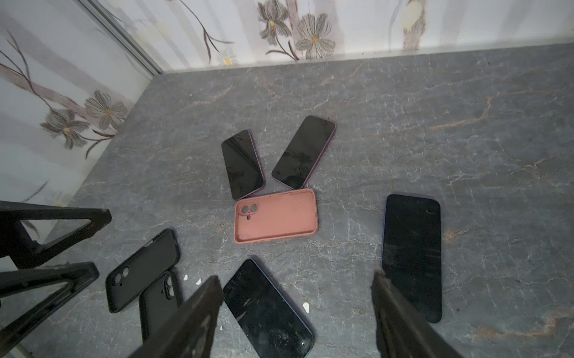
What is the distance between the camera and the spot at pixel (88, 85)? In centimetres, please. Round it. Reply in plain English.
It's about 59 cm away.
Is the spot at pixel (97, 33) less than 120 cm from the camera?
Yep.
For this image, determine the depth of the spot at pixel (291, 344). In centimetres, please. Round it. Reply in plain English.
Close to 27 cm.
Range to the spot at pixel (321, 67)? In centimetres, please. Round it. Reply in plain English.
48 cm.
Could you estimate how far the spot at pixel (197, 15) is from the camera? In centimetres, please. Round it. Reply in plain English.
The spot at pixel (197, 15) sits about 53 cm away.
